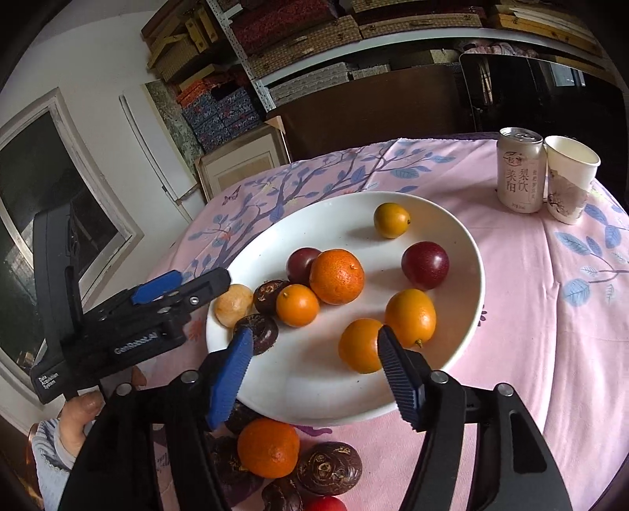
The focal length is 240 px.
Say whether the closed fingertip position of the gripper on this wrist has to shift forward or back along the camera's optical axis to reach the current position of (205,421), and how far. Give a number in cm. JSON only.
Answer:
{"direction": "back", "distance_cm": 7.2}

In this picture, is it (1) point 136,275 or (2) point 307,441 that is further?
(1) point 136,275

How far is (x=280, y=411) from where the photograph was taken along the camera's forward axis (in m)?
0.135

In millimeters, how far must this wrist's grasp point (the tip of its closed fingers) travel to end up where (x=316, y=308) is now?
68

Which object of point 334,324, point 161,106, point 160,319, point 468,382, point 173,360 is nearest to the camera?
point 160,319

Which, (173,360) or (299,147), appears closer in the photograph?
(173,360)

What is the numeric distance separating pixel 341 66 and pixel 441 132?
52.9 cm

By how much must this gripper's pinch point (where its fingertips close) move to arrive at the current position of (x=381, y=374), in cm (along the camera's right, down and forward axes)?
(4.4, 3.8, 2.3)

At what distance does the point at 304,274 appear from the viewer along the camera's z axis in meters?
0.217

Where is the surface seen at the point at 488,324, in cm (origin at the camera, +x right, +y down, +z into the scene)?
(13.2, 4.4, 14.9)

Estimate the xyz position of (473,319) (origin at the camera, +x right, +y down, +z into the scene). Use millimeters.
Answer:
(98, 32, 126)

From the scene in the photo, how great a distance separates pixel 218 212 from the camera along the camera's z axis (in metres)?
0.537

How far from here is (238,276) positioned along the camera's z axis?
26.8 centimetres

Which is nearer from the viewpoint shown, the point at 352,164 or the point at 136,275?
the point at 352,164

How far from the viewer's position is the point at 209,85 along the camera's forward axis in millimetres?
1057

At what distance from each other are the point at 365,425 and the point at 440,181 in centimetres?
31.6

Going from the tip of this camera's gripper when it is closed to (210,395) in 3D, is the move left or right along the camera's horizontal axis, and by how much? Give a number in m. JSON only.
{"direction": "left", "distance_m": 0.036}

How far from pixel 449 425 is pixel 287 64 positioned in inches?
48.41

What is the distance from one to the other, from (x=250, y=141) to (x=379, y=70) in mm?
721

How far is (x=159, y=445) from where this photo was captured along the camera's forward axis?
0.542 ft

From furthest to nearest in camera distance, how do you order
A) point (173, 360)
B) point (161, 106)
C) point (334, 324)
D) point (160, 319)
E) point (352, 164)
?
point (161, 106)
point (352, 164)
point (173, 360)
point (334, 324)
point (160, 319)

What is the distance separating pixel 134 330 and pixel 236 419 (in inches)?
3.94

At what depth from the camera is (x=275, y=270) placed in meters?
0.280

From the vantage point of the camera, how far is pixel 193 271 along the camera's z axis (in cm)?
38.1

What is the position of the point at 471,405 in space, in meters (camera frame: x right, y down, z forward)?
(0.054, 0.048, 0.062)

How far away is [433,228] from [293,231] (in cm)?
16.6

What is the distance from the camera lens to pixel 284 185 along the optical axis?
1.566 ft
